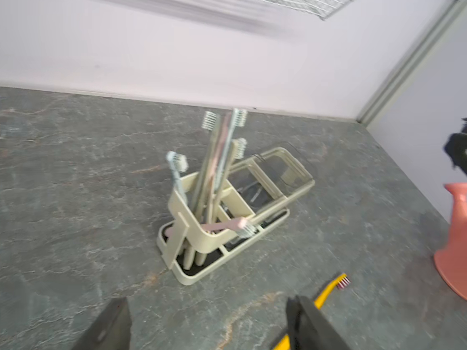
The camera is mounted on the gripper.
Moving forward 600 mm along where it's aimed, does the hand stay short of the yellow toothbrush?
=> No.
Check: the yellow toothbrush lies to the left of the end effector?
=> No.
